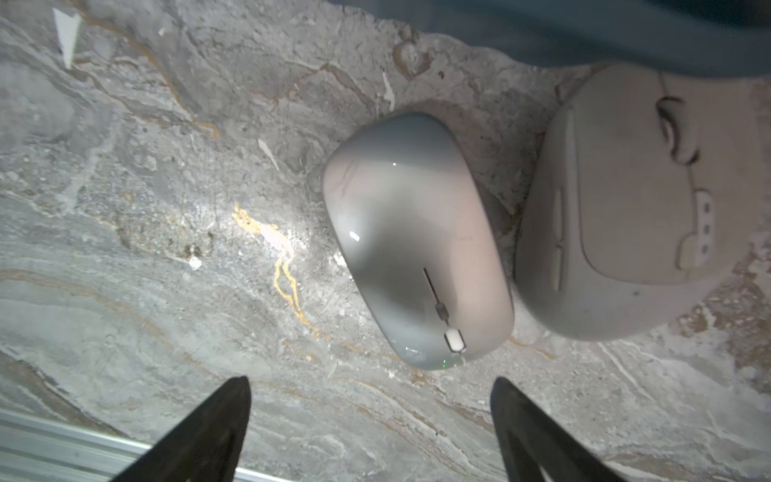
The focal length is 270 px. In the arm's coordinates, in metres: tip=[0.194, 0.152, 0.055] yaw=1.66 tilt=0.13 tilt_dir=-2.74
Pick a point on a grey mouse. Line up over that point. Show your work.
Grey mouse: at (405, 209)
Where the gripper would land: (375, 311)
Offset right in the picture ≈ 0.011 m
Offset up in the picture ≈ 0.055 m
Picture right, in the arm's axes = (cos(yaw), sin(yaw)) = (cos(1.66), sin(1.66)) = (-0.089, 0.996)
Picture up, in the arm's axes = (-sin(yaw), cos(yaw)) = (-0.996, -0.089)
Move = offset right · picture right + offset up · picture up = 0.011 · (-0.089, 0.996) + 0.055 · (-0.996, -0.089) = (-0.056, 0.006) m
Goal = tip + move = (0.194, 0.152) + (-0.056, 0.006) = (0.138, 0.158) m
Length of the move = √((-0.056)² + 0.006²) = 0.056 m
Lined up before moving (within 0.02 m)? 0.056 ≥ 0.02, so no
